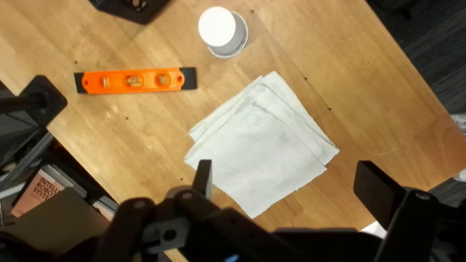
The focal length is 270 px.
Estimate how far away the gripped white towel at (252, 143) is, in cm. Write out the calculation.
Real span ≈ 20.6 cm
Endpoints: (222, 104), (290, 192)
Span in the image = √((290 − 222)² + (192 − 104)²) = 111 px
Distance = focal length × real span / span in the image = 270 × 20.6 / 111 = 50.1 cm
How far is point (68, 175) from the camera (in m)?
0.946
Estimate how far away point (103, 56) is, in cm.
49.0
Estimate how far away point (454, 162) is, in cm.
45.5
